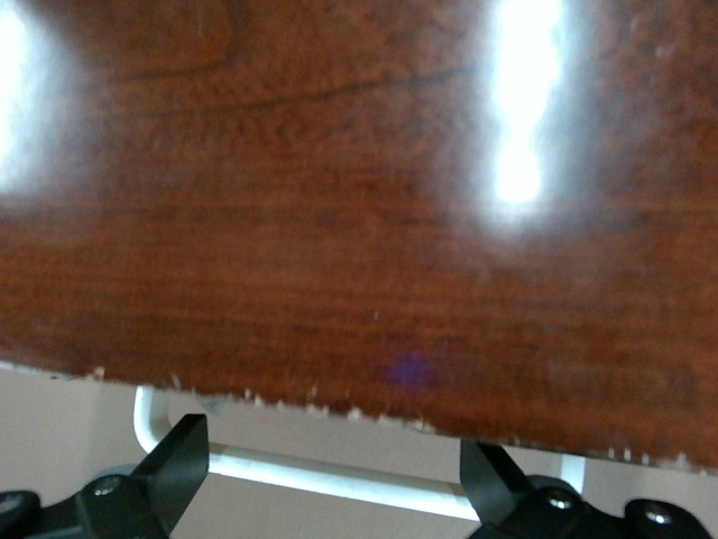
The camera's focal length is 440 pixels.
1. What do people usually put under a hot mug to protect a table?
A coaster
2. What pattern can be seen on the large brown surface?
It has a streaky, dark wood-grain pattern.
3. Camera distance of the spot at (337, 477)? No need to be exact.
15 centimeters
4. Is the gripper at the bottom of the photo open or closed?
It is open
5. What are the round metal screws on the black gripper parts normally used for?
They are used to fasten parts together.
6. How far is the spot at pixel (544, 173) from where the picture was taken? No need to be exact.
10 centimeters
